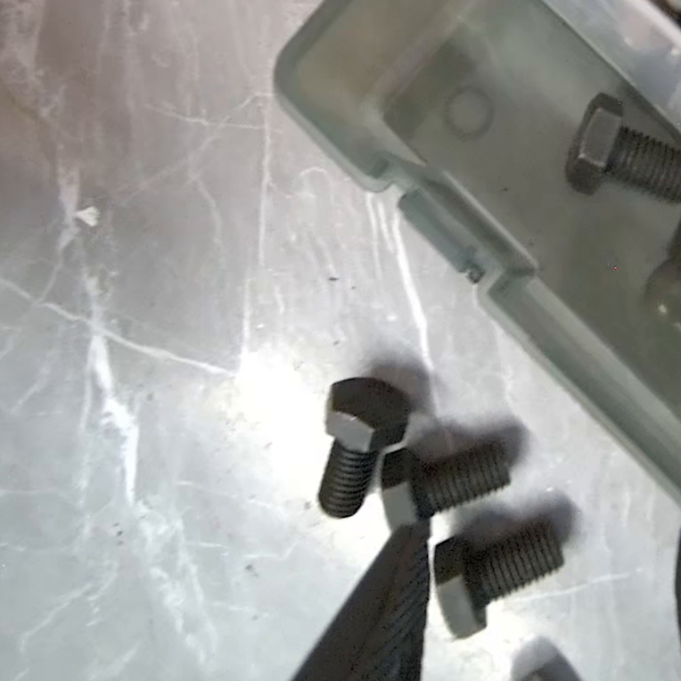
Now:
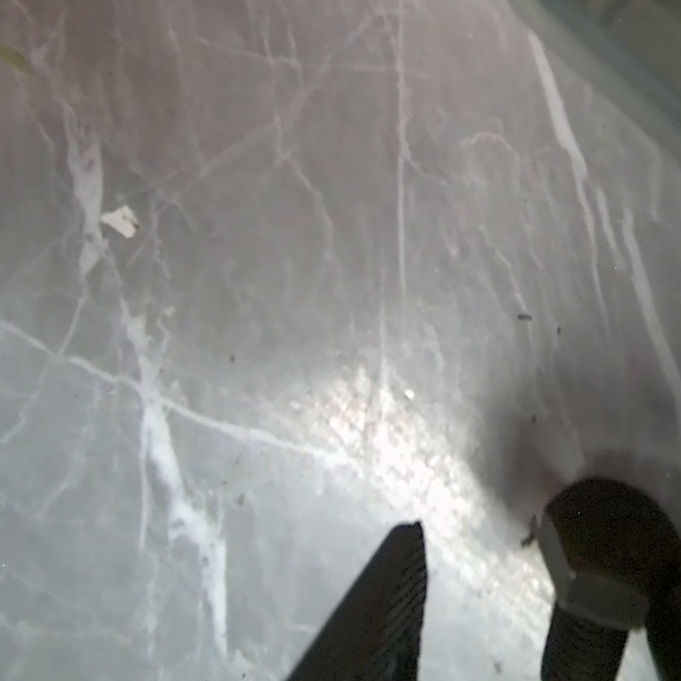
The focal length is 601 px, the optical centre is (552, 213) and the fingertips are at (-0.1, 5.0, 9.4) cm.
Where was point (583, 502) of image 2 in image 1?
[356, 387]
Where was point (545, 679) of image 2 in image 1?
[321, 495]
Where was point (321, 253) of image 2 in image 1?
[212, 238]
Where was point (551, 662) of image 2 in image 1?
[324, 483]
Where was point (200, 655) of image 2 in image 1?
[114, 504]
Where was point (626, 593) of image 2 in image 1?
[360, 426]
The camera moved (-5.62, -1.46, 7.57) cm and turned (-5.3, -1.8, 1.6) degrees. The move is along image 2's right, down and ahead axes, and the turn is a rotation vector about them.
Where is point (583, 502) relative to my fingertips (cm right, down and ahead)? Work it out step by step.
Same point in image 1: (356, 387)
Lens distortion: small
Corrected for the turn = (356, 387) rotated by (5.3, 1.8, -1.6) degrees = (385, 332)
Disparity in x = 385 - 583 = -198 px
Pixels from centre = 385 - 552 = -167 px
Depth = (focal length * move right - pixels from centre * move ahead) / disparity = (601 * (-5.62) - (-167) * 7.57) / (-198) = (-3377.62 - (-1264.19)) / (-198) = -2113.43 / (-198) = 10.7 cm
Right of the camera: about 0.6 cm
Down from the camera: about 4.8 cm
From the fingertips = (right, down, depth) - fingertips = (0.6, 4.8, 10.7) - (-0.1, 5.0, 9.4) = (0.7, -0.2, 1.3) cm
Is that point where the fingertips would close? maybe
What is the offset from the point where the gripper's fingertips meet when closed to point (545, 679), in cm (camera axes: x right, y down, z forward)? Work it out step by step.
Same point in image 1: (321, 495)
Lens distortion: small
Corrected for the turn = (321, 495) rotated by (5.3, 1.8, -1.6) degrees = (357, 433)
Disparity in y = 433 - 679 = -246 px
Pixels from centre = 433 - 213 = 220 px
Depth = (focal length * move down - pixels from centre * move ahead) / disparity = (601 * (-1.46) - 220 * 7.57) / (-246) = (-877.46 - 1665.4) / (-246) = -2542.86 / (-246) = 10.3 cm
Right of the camera: about -0.1 cm
Down from the camera: about 7.5 cm
From the fingertips = (right, down, depth) - fingertips = (-0.1, 7.5, 10.3) - (-0.1, 5.0, 9.4) = (0.0, 2.5, 0.9) cm
Is that point where the fingertips would close? no
